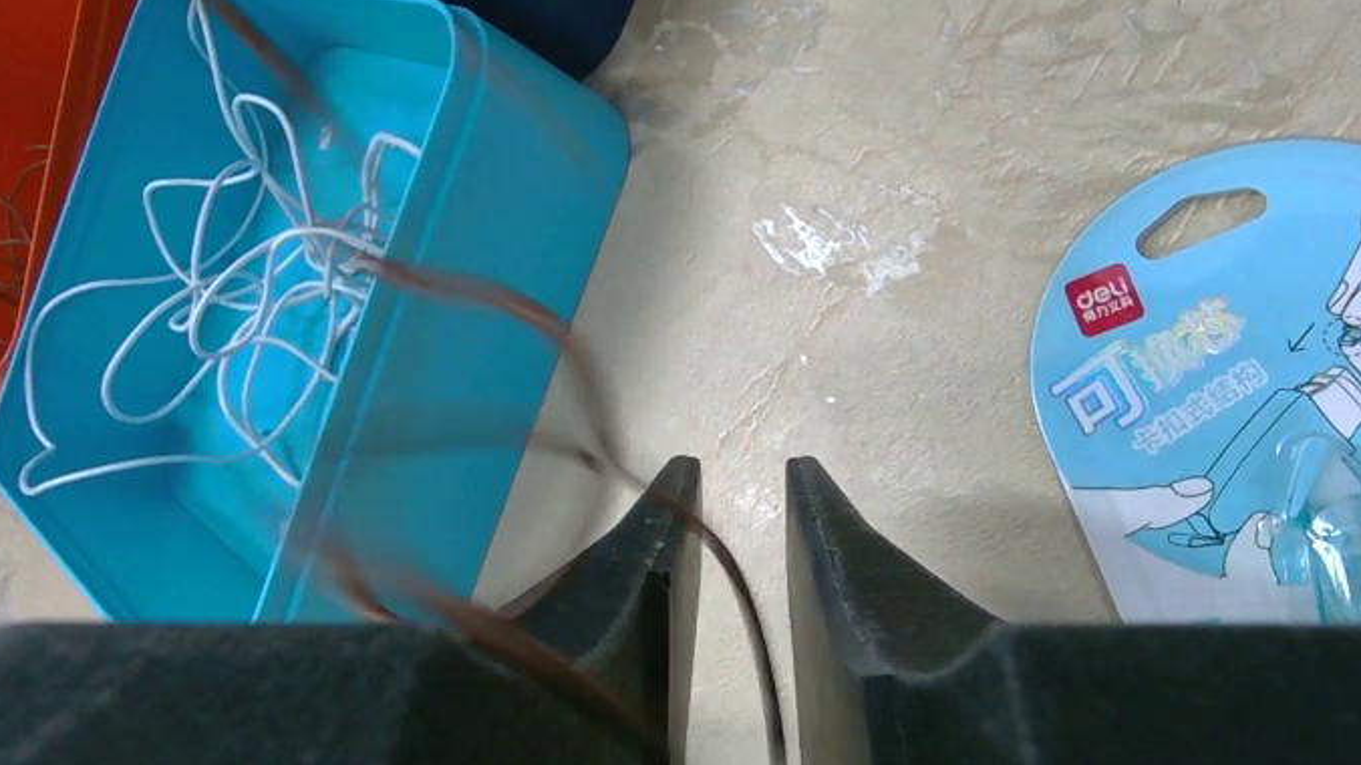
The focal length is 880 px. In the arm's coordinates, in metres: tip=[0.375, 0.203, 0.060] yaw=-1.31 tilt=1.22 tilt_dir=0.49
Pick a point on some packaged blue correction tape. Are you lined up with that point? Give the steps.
Packaged blue correction tape: pixel (1347, 331)
Where the gripper would land if lowered straight down: (861, 502)
Error right in the picture ≈ 0.092 m
Error up in the picture ≈ 0.022 m
Picture right, in the arm's axes = (cos(yaw), sin(yaw)) = (cos(-1.31), sin(-1.31)) = (0.258, -0.966)
Picture up, in the arm's axes = (-sin(yaw), cos(yaw)) = (0.966, 0.258)
Move = error right × picture right + error up × picture up = 0.092 × (0.258, -0.966) + 0.022 × (0.966, 0.258) = (0.045, -0.083) m
Goal = tip + move = (0.375, 0.203) + (0.045, -0.083) = (0.420, 0.120) m
Length of the move = √(0.045² + (-0.083)²) = 0.094 m
Lined up (within 0.02 m)? 0.094 ≥ 0.02, so no
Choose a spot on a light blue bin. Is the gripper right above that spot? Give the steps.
Light blue bin: pixel (168, 536)
Where the gripper would land if lowered straight down: (861, 502)
Error right in the picture ≈ -0.249 m
Error up in the picture ≈ 0.001 m
Picture right, in the arm's axes = (cos(yaw), sin(yaw)) = (cos(-1.31), sin(-1.31)) = (0.258, -0.966)
Picture up, in the arm's axes = (-sin(yaw), cos(yaw)) = (0.966, 0.258)
Move = error right × picture right + error up × picture up = -0.249 × (0.258, -0.966) + 0.001 × (0.966, 0.258) = (-0.063, 0.241) m
Goal = tip + move = (0.375, 0.203) + (-0.063, 0.241) = (0.312, 0.444) m
Length of the move = √((-0.063)² + 0.241²) = 0.249 m
Lined up (within 0.02 m)? 0.249 ≥ 0.02, so no
